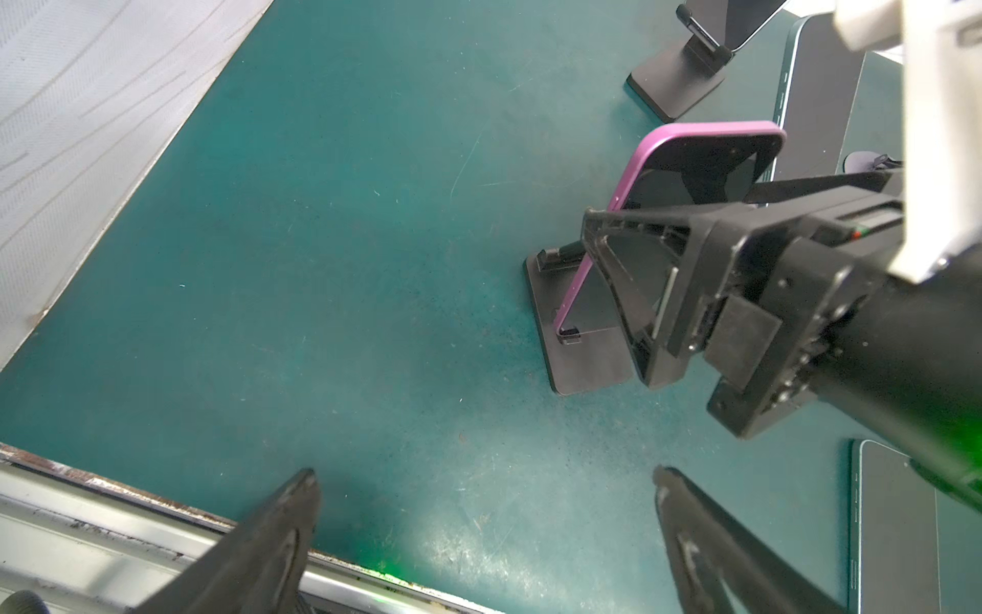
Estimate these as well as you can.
To have my jaws aim straight at the purple-edged phone, which way in my camera view: up or down? up
Does the black stand at column 588, row 359 appear on the left or right relative to the tool tip? right
Could you estimate how far the purple-edged phone is from the camera? 14.3 cm
Report the distance the black stand at column 588, row 359 lies ahead of the fingertips along the gripper's heading. 16.8 cm
How big is the sideways gap from the hand to the purple-edged phone, and which way? right 8.9 cm
